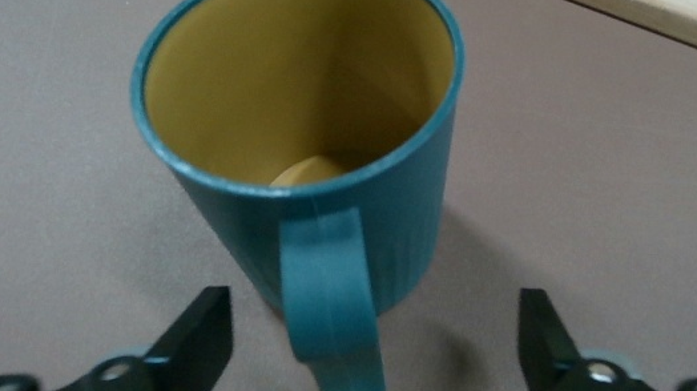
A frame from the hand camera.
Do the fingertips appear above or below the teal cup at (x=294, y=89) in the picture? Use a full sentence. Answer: In the picture, the fingertips are below the teal cup at (x=294, y=89).
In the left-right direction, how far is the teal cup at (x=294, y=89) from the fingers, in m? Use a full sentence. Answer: To line the gripper up with the teal cup at (x=294, y=89), it needs to move 0.030 meters to the left.
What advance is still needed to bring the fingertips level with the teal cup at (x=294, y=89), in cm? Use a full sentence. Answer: Measured along the approach axis, the fingertips are short of the teal cup at (x=294, y=89) by 2.9 centimeters.
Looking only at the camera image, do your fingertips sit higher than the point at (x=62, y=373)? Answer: Yes.
